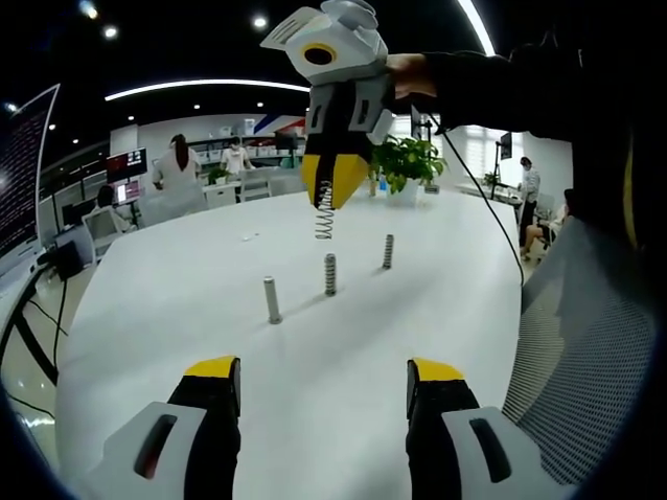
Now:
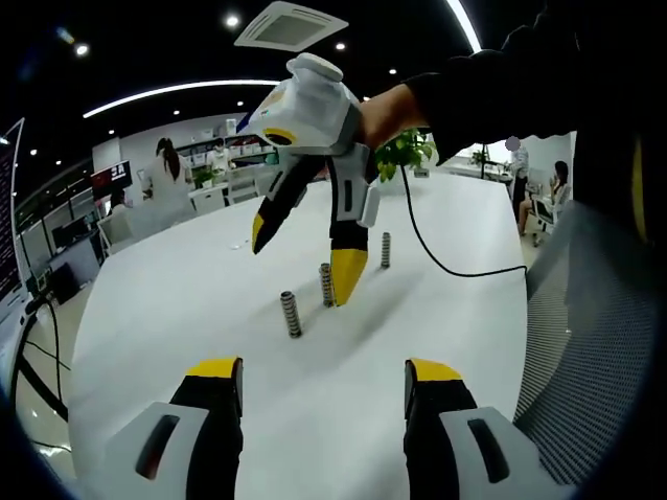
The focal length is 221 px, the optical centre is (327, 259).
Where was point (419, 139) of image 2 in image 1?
[432, 155]
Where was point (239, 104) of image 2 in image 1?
[259, 105]
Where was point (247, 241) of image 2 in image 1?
[257, 234]
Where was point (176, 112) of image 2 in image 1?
[196, 106]
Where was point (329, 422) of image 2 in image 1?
[322, 401]
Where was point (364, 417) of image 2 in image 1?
[356, 400]
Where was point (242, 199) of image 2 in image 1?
[253, 198]
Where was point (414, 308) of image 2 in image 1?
[413, 306]
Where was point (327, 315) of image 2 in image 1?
[329, 306]
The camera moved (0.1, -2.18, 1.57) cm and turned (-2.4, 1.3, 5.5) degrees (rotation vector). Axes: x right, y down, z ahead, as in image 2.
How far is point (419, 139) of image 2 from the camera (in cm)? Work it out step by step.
Match in image 1: (432, 155)
Lens distortion: too large to triangulate
Depth ≈ 74.8 cm
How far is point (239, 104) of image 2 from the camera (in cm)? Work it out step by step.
Match in image 1: (259, 105)
Lens distortion: too large to triangulate
Depth ≈ 434.5 cm
